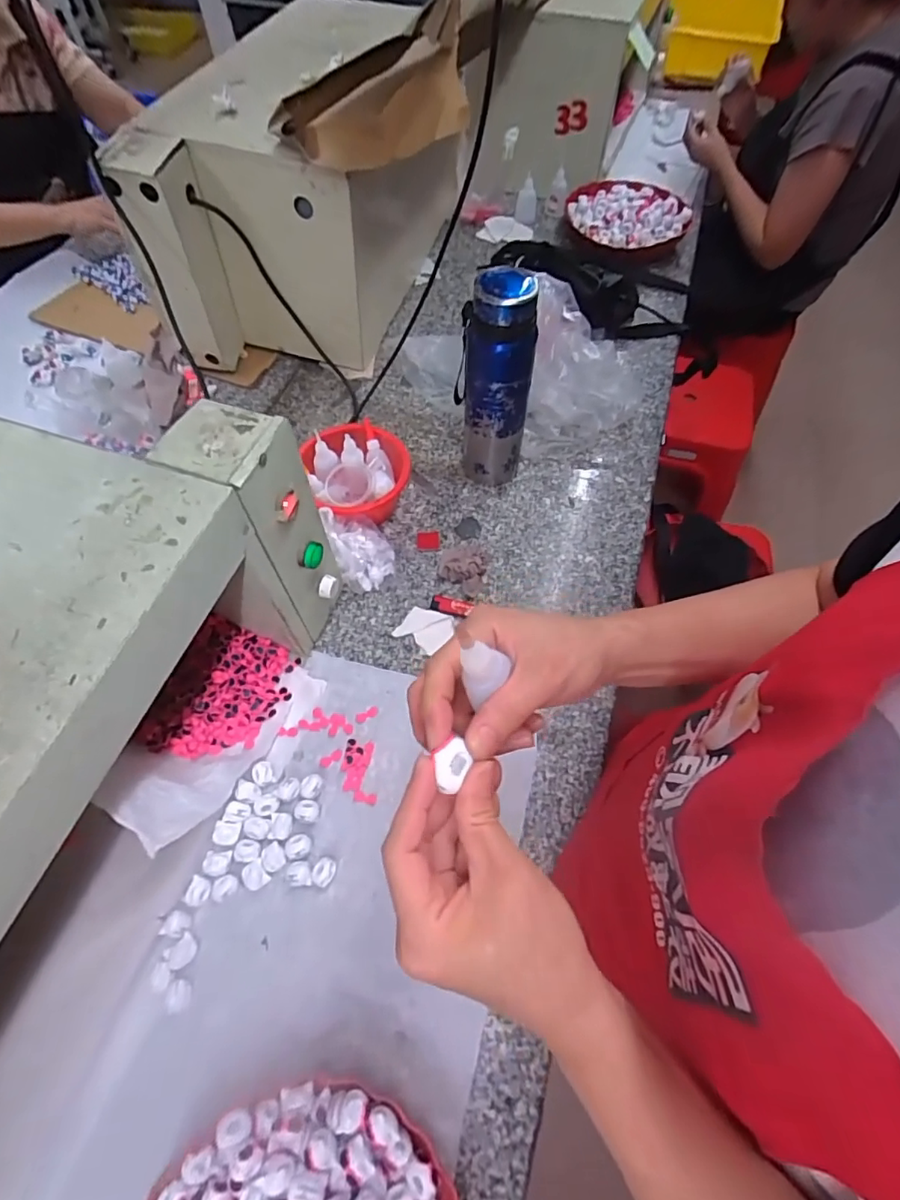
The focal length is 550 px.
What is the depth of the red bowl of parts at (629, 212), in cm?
105.2
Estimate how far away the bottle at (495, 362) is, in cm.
68.3
